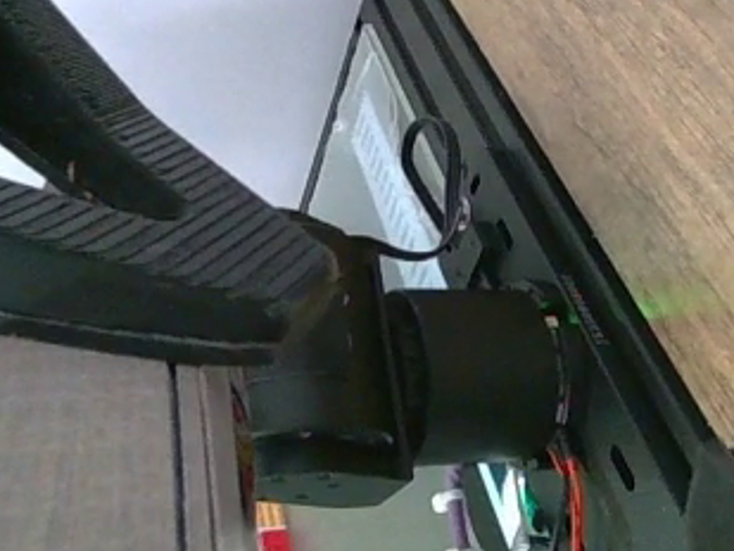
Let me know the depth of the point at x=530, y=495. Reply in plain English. The range from the camera to the point at x=530, y=495 is 35.5 cm.
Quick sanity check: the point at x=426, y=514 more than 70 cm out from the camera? No
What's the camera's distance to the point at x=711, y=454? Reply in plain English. From the lens, the point at x=711, y=454 is about 9.2 cm away.
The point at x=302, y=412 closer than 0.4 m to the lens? Yes
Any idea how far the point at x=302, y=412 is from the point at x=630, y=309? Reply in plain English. The straight-line distance between the point at x=302, y=412 and the point at x=630, y=309 is 12.1 cm.
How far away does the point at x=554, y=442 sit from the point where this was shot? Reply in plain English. From where the picture was taken, the point at x=554, y=442 is about 33.3 cm away.
